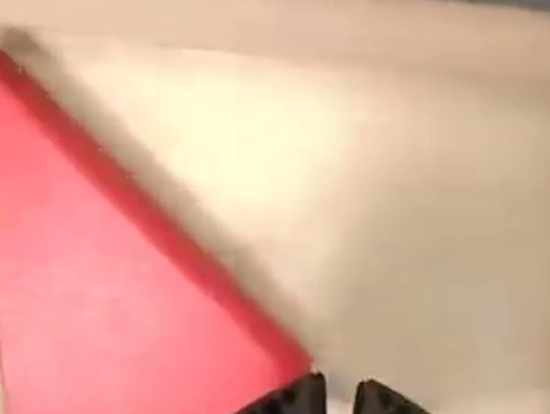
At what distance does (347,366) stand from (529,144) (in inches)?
1.93

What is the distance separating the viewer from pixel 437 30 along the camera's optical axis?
109mm

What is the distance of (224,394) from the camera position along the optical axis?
0.435 feet

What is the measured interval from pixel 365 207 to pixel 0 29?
0.06 m

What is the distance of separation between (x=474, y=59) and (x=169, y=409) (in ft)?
0.26

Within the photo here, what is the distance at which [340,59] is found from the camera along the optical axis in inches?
4.41

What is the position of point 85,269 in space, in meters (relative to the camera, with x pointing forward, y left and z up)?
(0.131, 0.031, -0.011)

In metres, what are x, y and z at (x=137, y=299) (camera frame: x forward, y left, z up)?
(0.131, 0.023, -0.016)

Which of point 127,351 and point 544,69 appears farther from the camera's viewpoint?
point 127,351

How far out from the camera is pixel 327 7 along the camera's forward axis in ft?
0.36

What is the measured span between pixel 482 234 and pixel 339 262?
24 mm

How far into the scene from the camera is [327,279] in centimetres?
12.8

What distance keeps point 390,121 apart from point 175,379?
0.192 feet

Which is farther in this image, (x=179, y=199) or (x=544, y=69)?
(x=179, y=199)

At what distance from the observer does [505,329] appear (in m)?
0.12

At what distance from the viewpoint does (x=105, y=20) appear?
0.381ft

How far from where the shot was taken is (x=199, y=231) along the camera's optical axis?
0.13m

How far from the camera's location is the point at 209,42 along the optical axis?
0.11m

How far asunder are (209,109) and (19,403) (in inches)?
2.55

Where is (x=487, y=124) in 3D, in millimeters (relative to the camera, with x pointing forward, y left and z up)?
(116, -33, 13)
